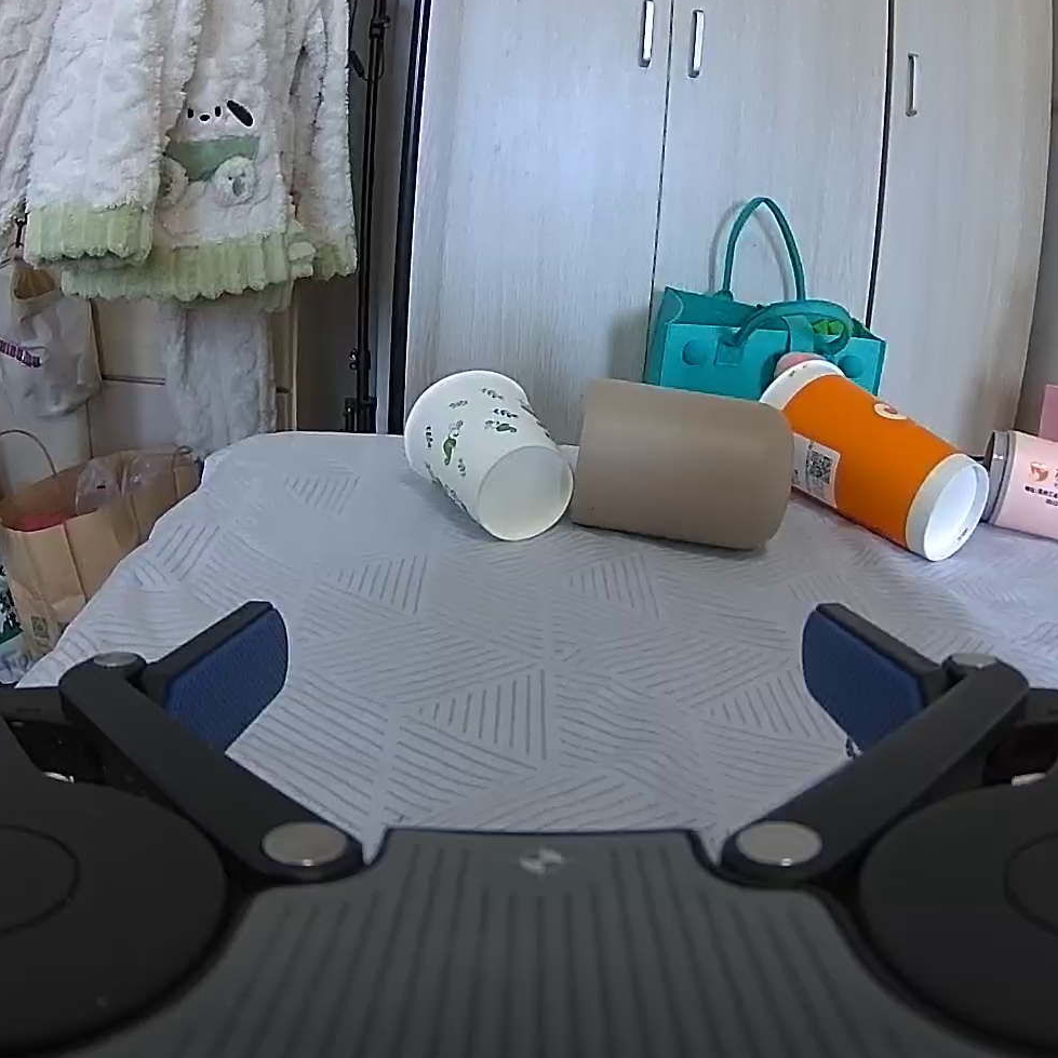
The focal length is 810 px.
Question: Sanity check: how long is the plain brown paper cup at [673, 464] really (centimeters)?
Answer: 10.1cm

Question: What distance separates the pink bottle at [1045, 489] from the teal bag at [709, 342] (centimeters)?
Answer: 53.5cm

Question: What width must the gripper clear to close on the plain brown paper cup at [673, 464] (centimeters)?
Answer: 7.1cm

